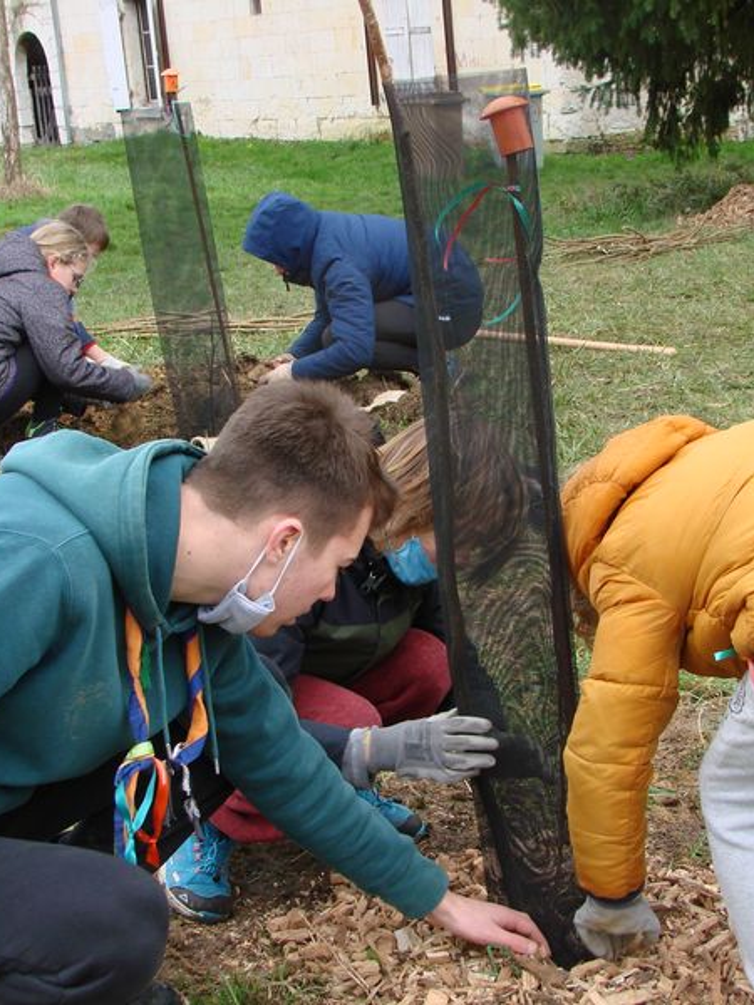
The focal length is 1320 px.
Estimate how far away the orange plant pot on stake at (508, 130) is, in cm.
196.3
